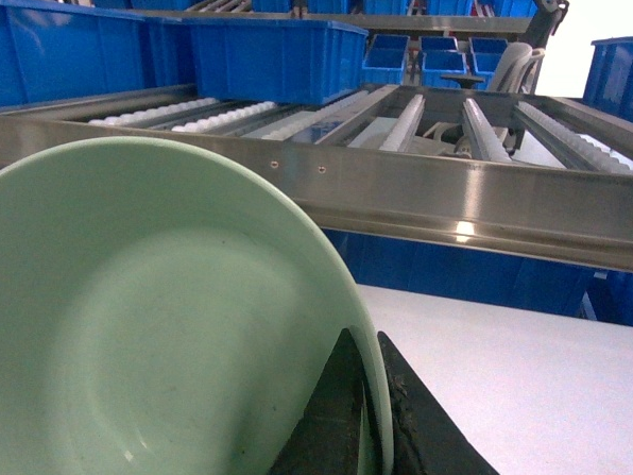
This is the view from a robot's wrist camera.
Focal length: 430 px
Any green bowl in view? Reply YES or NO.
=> YES
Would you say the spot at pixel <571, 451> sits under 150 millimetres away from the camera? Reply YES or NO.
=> NO
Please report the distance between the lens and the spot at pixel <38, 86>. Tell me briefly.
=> The camera sees the spot at pixel <38, 86> at a depth of 743 millimetres.
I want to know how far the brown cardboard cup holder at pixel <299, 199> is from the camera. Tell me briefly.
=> I can't answer that: there isn't a brown cardboard cup holder in the photo.
